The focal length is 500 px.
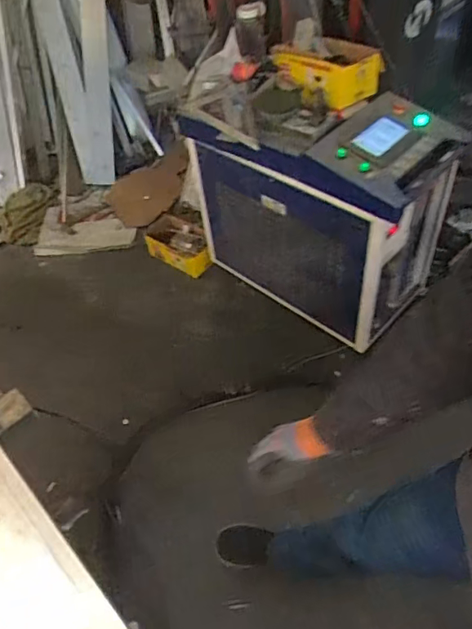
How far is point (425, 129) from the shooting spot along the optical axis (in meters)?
1.37

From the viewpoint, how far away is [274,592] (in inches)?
52.92

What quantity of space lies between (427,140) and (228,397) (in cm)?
99.8

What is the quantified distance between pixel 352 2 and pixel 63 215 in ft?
4.99

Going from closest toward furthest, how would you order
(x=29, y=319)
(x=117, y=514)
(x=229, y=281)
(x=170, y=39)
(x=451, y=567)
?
1. (x=451, y=567)
2. (x=117, y=514)
3. (x=229, y=281)
4. (x=29, y=319)
5. (x=170, y=39)

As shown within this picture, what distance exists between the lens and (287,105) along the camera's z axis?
143.9 centimetres

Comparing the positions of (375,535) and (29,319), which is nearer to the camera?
(375,535)

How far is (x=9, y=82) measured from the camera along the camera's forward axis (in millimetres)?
2482

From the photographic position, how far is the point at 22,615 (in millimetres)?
774

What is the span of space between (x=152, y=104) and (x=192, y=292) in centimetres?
96.0

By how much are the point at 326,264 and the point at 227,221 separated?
358 mm

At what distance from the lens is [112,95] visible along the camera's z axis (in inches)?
89.13

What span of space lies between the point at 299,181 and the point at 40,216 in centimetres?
141.3

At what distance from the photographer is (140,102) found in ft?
7.36

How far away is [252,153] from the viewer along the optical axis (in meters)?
1.39

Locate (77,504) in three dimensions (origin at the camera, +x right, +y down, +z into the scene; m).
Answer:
(-0.473, 0.565, 1.492)

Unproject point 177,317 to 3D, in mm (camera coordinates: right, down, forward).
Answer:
(-230, 11, 1973)

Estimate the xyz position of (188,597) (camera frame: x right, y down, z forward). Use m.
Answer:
(-0.130, 0.769, 1.362)

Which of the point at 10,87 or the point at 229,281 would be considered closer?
the point at 229,281

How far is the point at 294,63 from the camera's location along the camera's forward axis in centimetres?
146.6

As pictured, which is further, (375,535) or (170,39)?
(170,39)

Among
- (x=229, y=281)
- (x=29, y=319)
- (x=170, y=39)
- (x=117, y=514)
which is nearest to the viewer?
(x=117, y=514)

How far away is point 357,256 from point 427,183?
30.8cm
